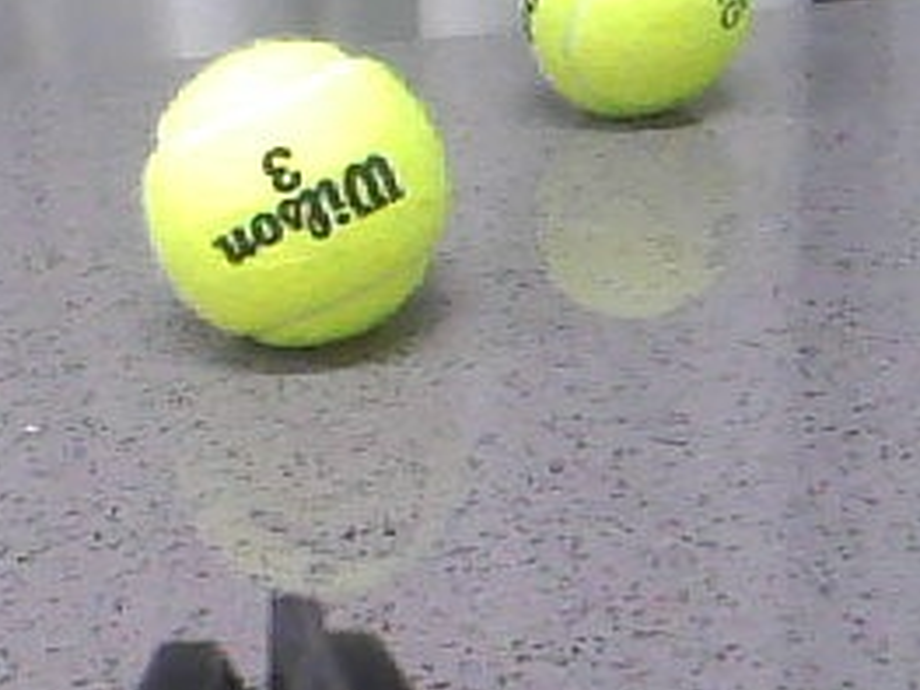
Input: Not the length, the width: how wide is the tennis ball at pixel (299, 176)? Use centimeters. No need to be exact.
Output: About 6 centimetres.
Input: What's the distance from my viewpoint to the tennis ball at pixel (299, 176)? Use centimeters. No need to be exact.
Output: About 36 centimetres.
